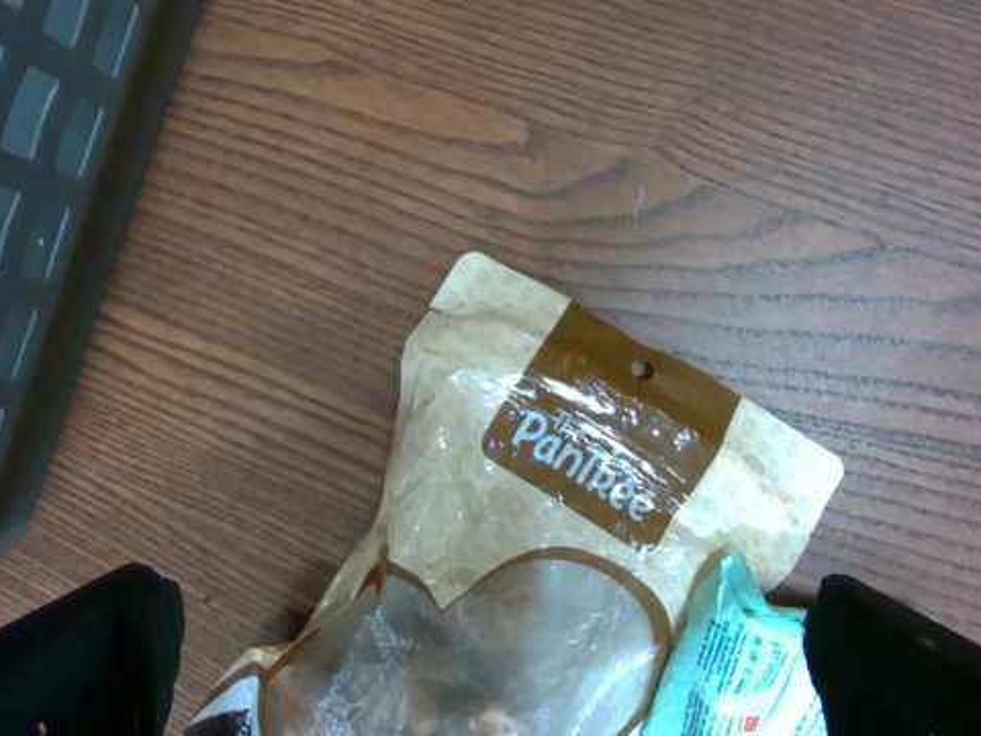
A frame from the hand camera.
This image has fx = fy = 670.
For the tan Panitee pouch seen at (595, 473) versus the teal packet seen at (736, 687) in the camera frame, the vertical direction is up.
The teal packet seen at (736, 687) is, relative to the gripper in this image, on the right.
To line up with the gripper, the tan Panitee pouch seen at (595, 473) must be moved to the left in this image.
